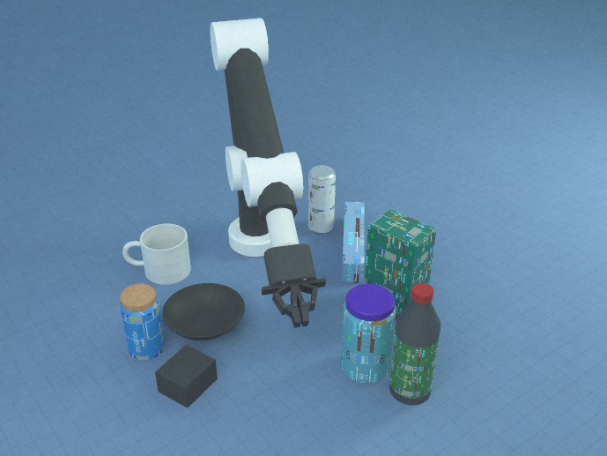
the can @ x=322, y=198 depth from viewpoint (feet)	5
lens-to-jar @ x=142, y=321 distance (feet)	4
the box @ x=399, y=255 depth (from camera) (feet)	4
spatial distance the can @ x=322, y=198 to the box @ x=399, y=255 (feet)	1
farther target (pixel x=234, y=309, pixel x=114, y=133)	pixel x=114, y=133
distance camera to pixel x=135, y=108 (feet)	6
